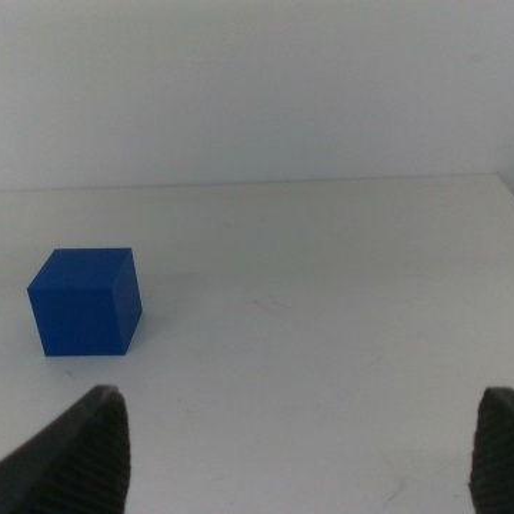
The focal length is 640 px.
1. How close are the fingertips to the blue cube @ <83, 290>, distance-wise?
About 29.3 centimeters.
